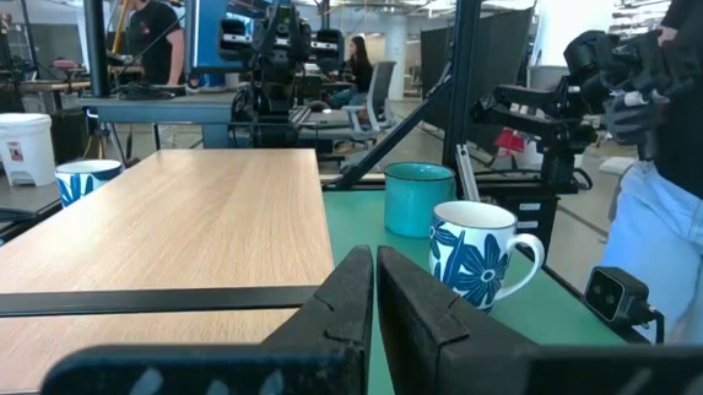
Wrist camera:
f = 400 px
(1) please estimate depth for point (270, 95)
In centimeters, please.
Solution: 67.6 centimeters
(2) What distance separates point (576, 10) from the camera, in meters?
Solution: 3.257 meters
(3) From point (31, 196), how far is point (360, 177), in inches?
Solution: 134.6 inches
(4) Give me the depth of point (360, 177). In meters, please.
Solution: 0.812 meters
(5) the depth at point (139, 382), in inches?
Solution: 1.4 inches
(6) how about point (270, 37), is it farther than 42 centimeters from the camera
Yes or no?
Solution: yes
